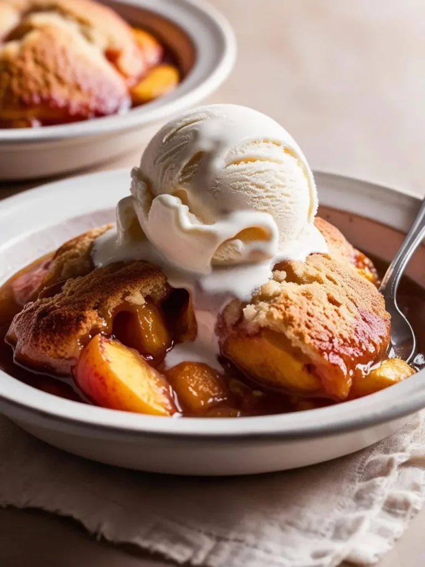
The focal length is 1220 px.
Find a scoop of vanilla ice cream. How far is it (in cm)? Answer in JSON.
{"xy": [226, 189], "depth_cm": 38.9}
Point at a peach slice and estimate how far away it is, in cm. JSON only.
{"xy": [122, 379], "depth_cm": 36.8}
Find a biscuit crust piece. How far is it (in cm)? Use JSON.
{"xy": [310, 323], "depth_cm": 37.9}
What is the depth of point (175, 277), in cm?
39.7
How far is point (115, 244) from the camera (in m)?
0.420
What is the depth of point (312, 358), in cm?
37.5
